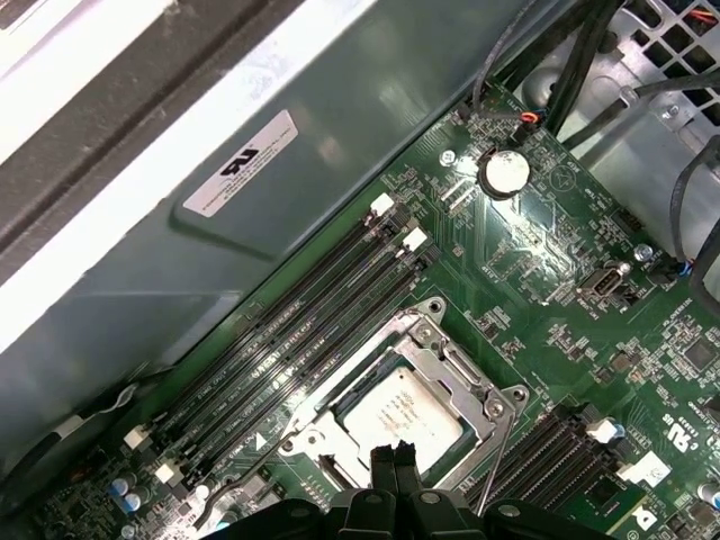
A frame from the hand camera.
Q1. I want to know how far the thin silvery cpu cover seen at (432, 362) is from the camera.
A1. The depth of the thin silvery cpu cover seen at (432, 362) is 19.9cm.

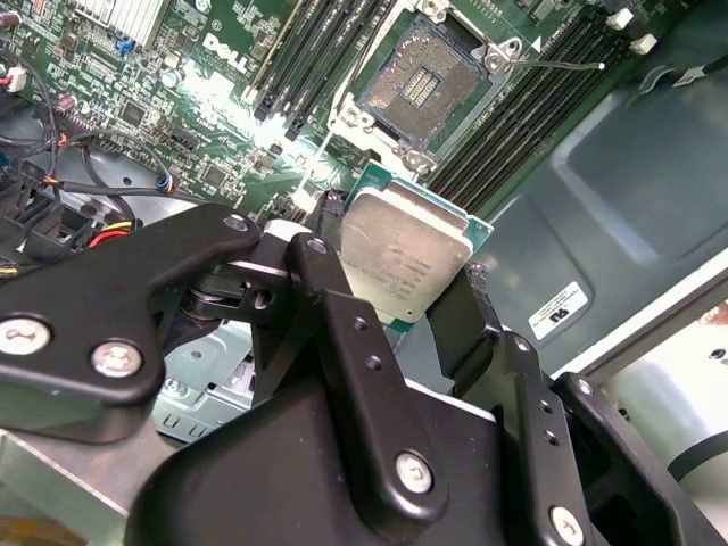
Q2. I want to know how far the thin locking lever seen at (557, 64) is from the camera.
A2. The depth of the thin locking lever seen at (557, 64) is 25.0cm.

